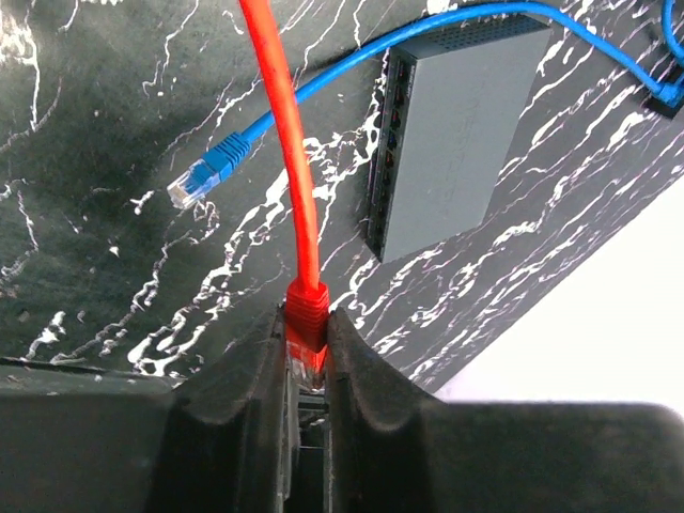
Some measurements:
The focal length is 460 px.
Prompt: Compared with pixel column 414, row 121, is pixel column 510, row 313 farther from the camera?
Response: Yes

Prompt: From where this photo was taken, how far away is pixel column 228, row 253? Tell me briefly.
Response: Somewhere near 299 millimeters.

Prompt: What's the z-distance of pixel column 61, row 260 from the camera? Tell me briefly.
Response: Roughly 238 millimeters.

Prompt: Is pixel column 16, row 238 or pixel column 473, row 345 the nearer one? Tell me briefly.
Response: Should be pixel column 16, row 238.

